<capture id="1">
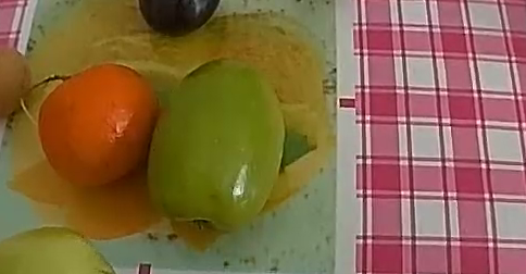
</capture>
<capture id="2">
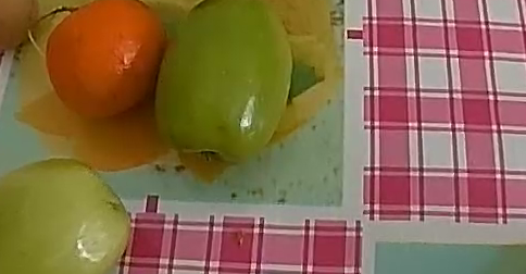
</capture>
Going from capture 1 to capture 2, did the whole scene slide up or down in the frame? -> up
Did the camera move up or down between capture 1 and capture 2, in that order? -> down
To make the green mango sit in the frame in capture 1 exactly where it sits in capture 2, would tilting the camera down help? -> yes
